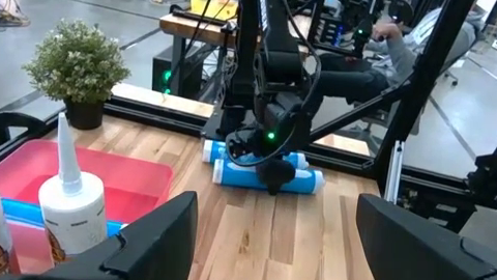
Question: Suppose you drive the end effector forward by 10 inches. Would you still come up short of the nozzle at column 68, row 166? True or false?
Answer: false

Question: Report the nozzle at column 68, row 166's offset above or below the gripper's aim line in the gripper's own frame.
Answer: down 1.7 inches

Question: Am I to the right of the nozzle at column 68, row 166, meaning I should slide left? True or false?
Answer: true

